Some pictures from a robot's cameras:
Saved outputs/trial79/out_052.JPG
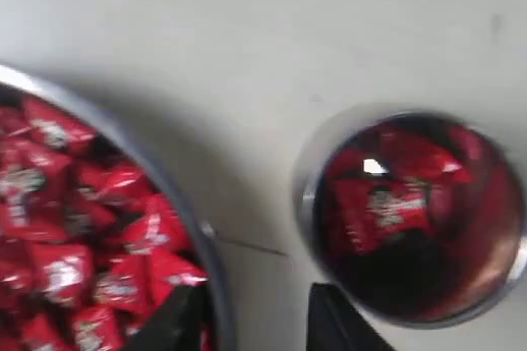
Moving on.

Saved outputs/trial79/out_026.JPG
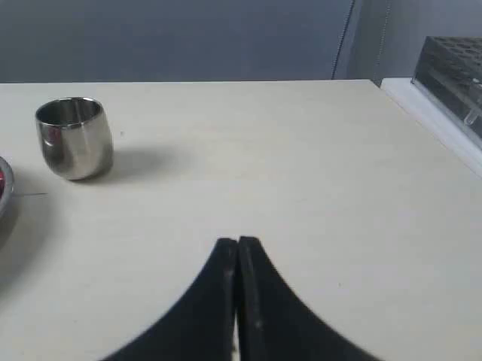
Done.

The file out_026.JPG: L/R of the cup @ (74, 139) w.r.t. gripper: Left
